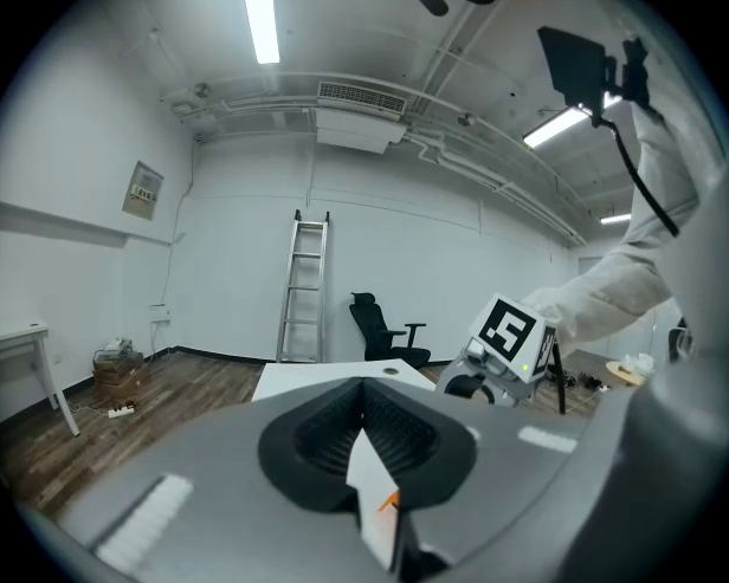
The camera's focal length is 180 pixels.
If I'm looking through this camera, how far away is the ladder located at x=302, y=287? (in metres) Leave out the unit.
1.67

Which is at less depth: pixel x=212, y=233 or pixel x=438, y=235?
pixel x=212, y=233

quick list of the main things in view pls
Gripper, robot arm with marker cube, ladder, office chair, tables, wall AC unit, ceiling lights

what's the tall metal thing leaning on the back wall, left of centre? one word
Ladder

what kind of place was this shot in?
A mostly bare indoor room with white walls, wood-look flooring and exposed ceiling pipes.

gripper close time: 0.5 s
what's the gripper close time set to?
0.5 s

